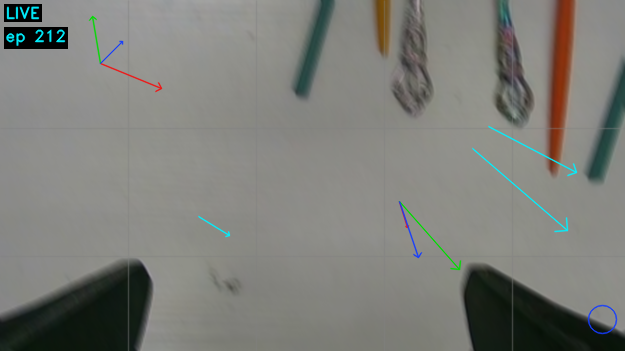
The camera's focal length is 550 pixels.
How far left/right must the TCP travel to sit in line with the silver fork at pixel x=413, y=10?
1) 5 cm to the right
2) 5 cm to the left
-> 1
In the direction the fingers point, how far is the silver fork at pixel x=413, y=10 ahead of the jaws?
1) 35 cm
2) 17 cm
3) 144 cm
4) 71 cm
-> 2
